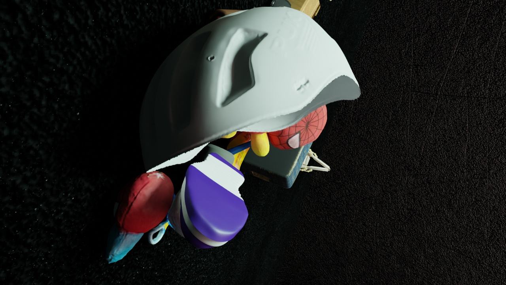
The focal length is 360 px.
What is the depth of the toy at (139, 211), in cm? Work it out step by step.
Opposite edges: (105, 255), (174, 191)
Real span ~ 11.9 cm
Apparent span = sqrt((174 - 105)**2 + (255 - 191)**2) = 94 px
Distance from the camera = focal length * real span / apparent span = 360 * 11.9 / 94 = 45.6 cm
